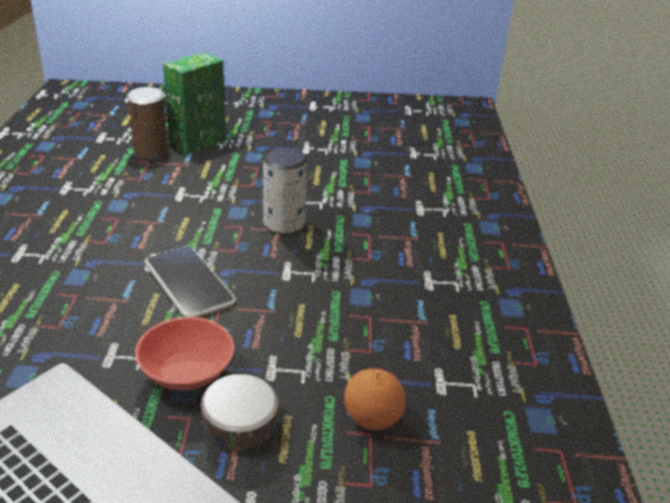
In camera coordinates, the phone at column 190, row 282 has a depth of 103 centimeters.
In this image, the depth of the can at column 285, row 190 is roughly 111 centimeters.
The depth gap between the spot at pixel column 144, row 342 and the farther spot at pixel column 294, row 245 is 25 centimeters.
Looking at the spot at pixel column 105, row 173 and the spot at pixel column 641, row 209, the one further back is the spot at pixel column 641, row 209.
Relative to the camera, the spot at pixel column 529, row 268 sits at a depth of 111 centimeters.
